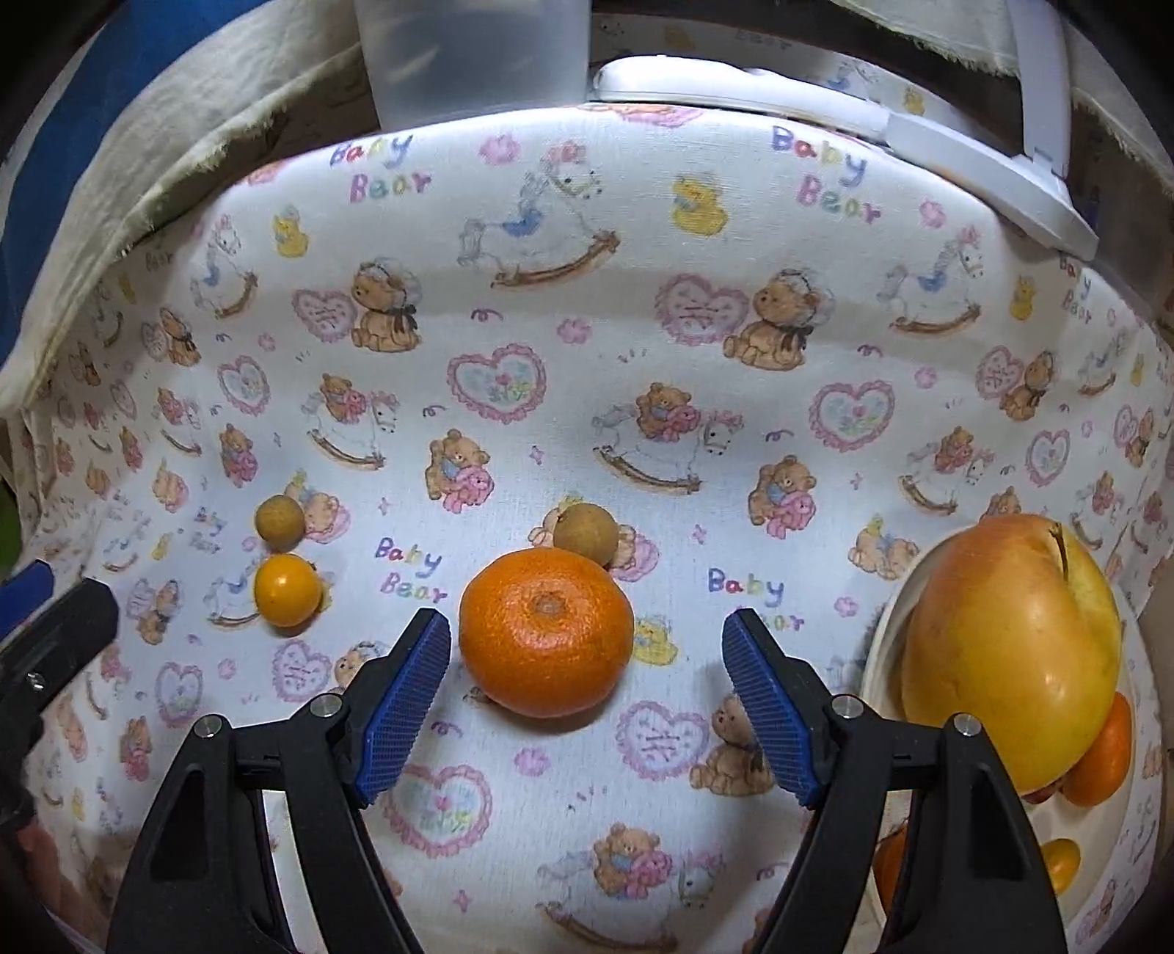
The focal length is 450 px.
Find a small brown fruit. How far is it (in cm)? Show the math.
Location: (585, 533)
Opposite edges: (558, 518), (618, 544)
Size in pixels = √((618 − 558)² + (544 − 518)²) = 65 px
True size ≈ 2.3 cm
Distance = focal length × true size / size in pixels = 450 × 2.3 / 65 = 15.9 cm
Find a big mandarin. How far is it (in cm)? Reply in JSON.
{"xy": [547, 630], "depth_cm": 11.2}
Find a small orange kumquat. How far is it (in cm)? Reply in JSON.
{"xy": [287, 591], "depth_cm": 13.6}
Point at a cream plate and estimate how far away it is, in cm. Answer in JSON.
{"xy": [880, 638], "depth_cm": 11.4}
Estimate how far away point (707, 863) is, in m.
0.10
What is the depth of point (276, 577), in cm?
13.6
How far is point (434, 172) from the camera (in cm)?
10.0
